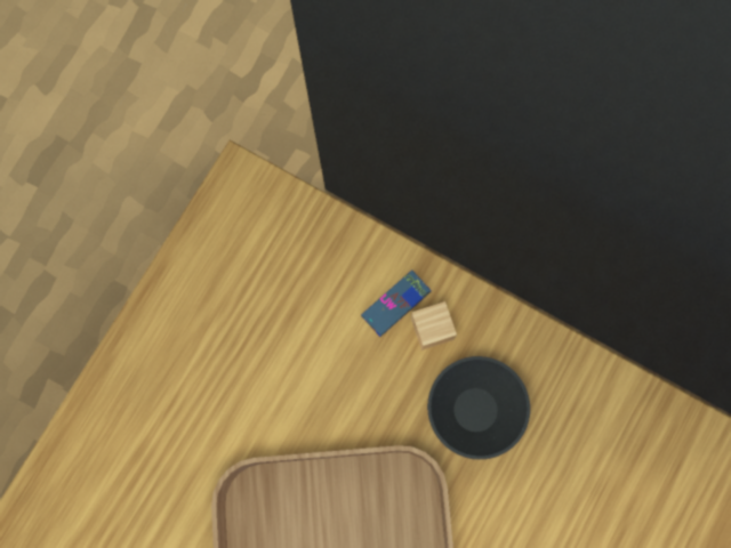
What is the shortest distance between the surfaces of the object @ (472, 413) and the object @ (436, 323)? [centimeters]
2.4 cm
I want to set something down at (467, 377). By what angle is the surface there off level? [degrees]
49°
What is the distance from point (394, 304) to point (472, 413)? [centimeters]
13.0 cm
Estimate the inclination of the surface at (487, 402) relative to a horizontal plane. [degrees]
1°
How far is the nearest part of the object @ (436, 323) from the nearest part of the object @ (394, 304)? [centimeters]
0.6 cm
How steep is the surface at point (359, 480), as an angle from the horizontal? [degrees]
0°
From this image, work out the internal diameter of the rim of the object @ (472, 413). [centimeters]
9.0 cm
